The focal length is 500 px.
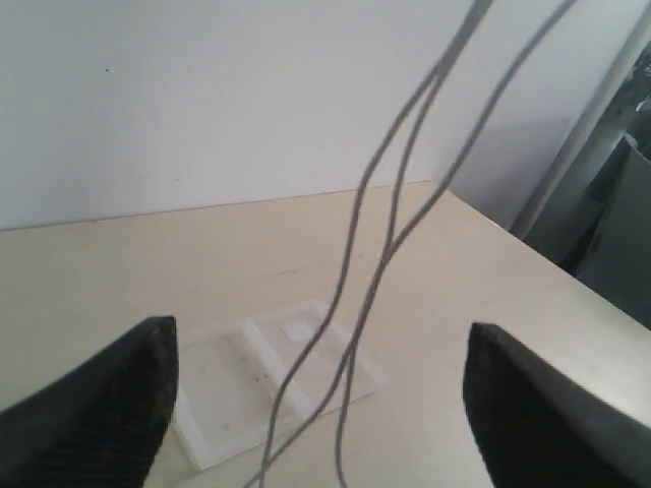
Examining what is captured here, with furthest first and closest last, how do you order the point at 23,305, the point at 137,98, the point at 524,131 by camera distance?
the point at 524,131
the point at 137,98
the point at 23,305

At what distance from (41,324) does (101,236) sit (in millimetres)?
133

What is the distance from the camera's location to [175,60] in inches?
19.33

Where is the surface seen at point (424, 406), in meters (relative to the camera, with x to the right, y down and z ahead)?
(0.093, 0.170, 0.463)

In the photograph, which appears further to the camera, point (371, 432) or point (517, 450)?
point (371, 432)

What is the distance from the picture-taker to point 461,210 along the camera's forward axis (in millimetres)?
889

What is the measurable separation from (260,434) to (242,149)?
344mm

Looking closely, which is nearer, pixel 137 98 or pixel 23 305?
pixel 23 305

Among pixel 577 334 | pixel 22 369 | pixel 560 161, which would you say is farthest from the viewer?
pixel 560 161

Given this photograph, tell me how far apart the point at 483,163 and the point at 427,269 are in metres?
0.456

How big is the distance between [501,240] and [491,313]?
0.769 feet

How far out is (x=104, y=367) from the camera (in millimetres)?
89

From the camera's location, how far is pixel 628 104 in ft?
4.839

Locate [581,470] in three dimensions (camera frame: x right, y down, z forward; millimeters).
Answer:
(37, 36, 72)

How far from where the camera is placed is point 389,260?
656 millimetres

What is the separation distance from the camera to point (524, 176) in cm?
122.8

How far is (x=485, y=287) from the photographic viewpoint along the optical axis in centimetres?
68.6

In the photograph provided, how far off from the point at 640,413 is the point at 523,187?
780 millimetres

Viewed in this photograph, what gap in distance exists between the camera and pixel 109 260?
19.41 inches

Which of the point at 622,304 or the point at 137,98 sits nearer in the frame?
the point at 137,98

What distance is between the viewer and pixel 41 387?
360 millimetres

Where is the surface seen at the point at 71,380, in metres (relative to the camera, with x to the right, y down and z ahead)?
(-0.042, 0.027, 0.085)

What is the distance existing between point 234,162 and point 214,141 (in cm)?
4.5
